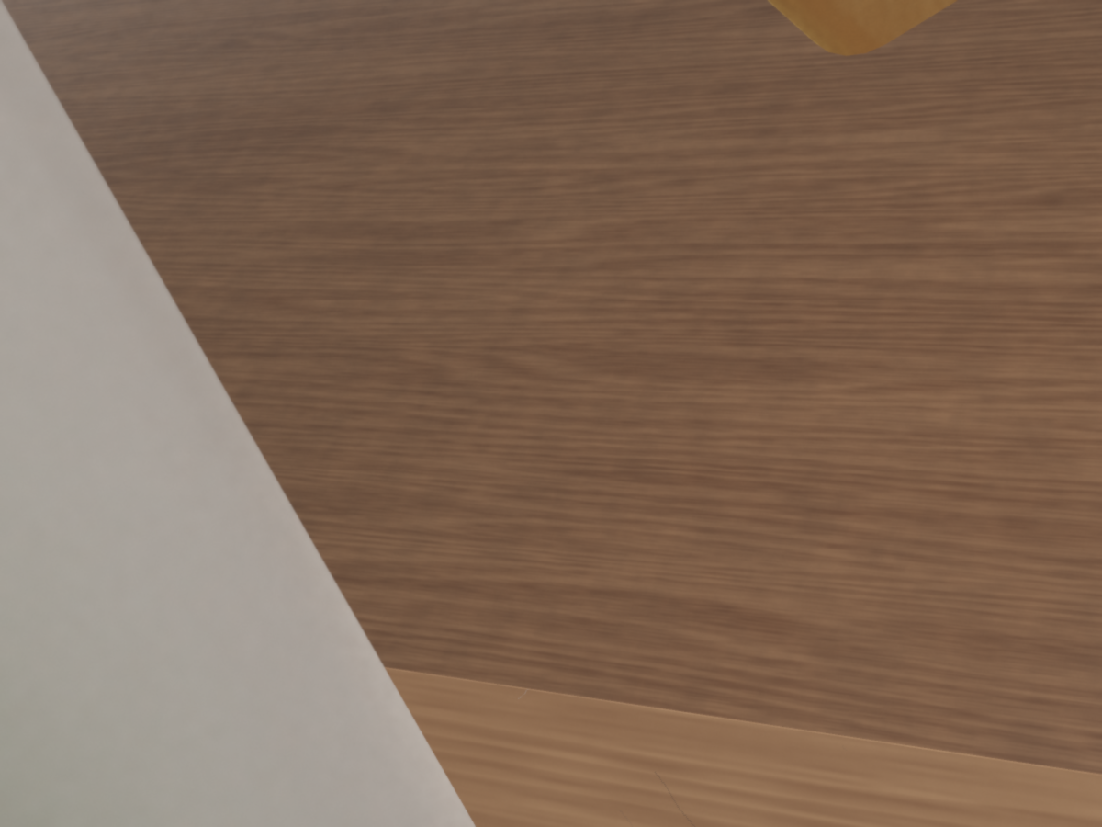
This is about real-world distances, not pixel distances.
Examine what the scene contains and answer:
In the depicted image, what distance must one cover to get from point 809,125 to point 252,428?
96.0 cm

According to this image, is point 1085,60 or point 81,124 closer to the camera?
point 1085,60

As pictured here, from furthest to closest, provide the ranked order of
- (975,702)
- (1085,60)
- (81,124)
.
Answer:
(81,124) → (1085,60) → (975,702)

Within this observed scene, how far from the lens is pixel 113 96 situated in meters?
3.290

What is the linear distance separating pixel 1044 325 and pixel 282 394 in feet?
3.532

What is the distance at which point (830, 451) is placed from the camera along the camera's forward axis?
6.192 feet

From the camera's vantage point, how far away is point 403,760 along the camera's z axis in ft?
0.642

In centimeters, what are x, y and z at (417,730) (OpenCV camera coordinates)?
(-1.8, 4.2, 20.9)

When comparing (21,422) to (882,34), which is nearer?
(21,422)

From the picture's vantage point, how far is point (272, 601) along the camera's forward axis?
0.552 feet

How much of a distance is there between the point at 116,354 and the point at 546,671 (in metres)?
1.651

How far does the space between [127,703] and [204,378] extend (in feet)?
0.114

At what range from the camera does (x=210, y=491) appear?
0.521 feet

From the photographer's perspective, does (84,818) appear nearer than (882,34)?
Yes

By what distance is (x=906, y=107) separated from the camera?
2370 mm

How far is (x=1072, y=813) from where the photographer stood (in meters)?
0.512

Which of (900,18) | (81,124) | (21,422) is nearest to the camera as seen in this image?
(21,422)

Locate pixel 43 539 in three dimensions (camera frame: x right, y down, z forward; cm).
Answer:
(-4.5, 1.1, 14.0)

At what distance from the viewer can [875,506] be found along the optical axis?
180.1 centimetres

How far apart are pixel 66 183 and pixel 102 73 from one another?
345.2 cm

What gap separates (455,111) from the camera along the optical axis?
278.9 centimetres

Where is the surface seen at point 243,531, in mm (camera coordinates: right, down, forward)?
(-32, 12, 164)

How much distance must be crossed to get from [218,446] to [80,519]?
0.022m
